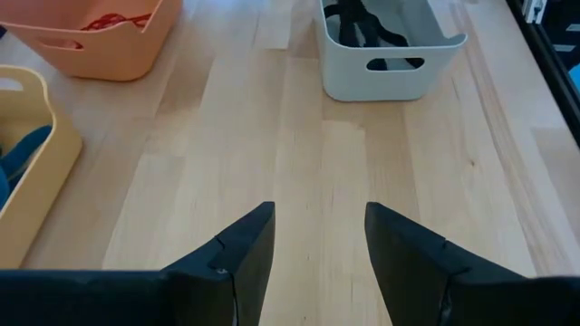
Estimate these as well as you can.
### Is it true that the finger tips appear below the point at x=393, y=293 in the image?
no

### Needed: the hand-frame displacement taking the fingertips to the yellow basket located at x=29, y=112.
27.5 centimetres left; 0.6 centimetres up; 19.5 centimetres forward

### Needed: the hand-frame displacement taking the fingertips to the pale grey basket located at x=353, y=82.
5.5 centimetres right; 3.2 centimetres up; 23.0 centimetres forward

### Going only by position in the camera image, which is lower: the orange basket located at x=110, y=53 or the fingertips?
the fingertips

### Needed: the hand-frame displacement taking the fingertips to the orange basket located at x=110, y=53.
20.4 centimetres left; 6.2 centimetres up; 23.2 centimetres forward

